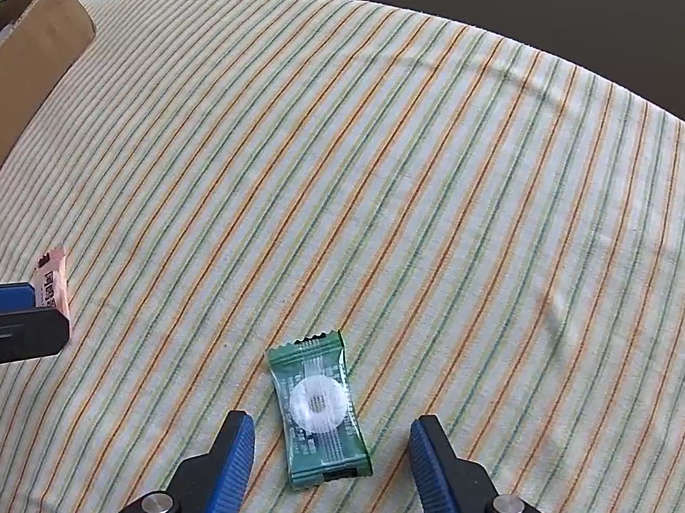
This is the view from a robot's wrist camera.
Operator: Roughly how long would you say the green candy is?
Robot: 1.8 inches
Operator: Depth of the green candy from the viewer?
Robot: 5.2 inches
Operator: Does the green candy measure wider than 2 inches across? Write 1 for yes and 0 for no.
Robot: 0
